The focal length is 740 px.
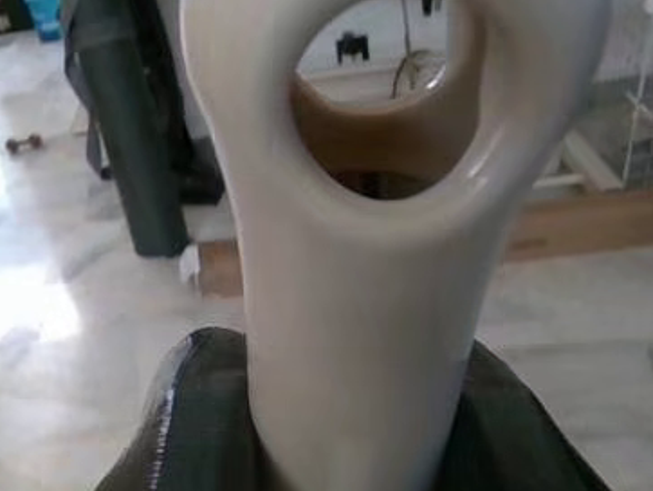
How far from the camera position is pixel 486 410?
76mm

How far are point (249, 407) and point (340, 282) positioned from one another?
2.0cm

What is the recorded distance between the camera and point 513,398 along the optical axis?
0.083 m

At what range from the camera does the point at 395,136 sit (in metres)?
0.066

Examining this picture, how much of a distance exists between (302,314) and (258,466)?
2.0 centimetres

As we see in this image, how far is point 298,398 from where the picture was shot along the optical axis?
0.215 ft

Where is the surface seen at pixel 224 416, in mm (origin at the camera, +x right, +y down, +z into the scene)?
(-10, 17, 70)

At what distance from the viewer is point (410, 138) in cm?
6.6

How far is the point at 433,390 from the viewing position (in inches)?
2.58

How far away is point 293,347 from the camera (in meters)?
0.063

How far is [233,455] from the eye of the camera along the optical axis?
6.5 centimetres

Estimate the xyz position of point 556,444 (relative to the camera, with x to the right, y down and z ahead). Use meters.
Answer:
(0.024, 0.021, 0.077)

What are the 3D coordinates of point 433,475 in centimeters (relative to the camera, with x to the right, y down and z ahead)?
(1.1, 2.4, 7.4)

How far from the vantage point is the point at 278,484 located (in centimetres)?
7.2
